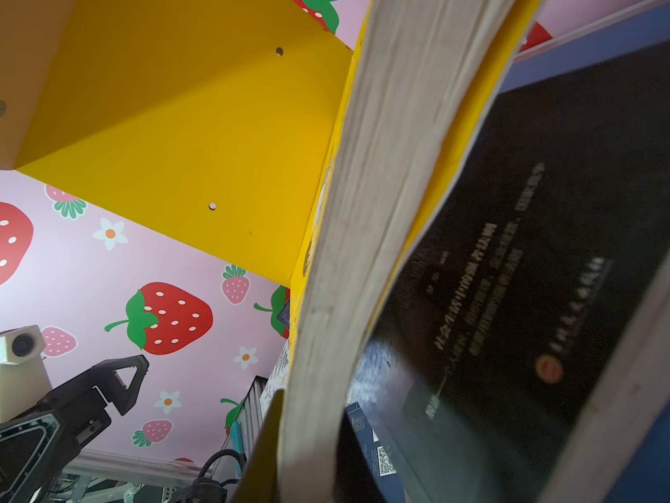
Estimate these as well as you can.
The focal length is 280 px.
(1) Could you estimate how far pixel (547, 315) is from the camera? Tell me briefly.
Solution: Approximately 3.3 inches.
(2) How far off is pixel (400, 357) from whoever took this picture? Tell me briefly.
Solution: Around 5.0 inches.
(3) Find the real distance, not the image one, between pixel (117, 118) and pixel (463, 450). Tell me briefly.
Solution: Approximately 10.4 inches.
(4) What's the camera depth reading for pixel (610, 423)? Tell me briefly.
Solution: Pixel (610, 423) sits about 3.1 inches away.
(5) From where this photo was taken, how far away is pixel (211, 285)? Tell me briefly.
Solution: About 25.5 inches from the camera.
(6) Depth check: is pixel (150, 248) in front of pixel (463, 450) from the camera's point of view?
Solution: No
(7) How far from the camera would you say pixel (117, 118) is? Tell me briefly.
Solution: Its depth is about 7.4 inches.
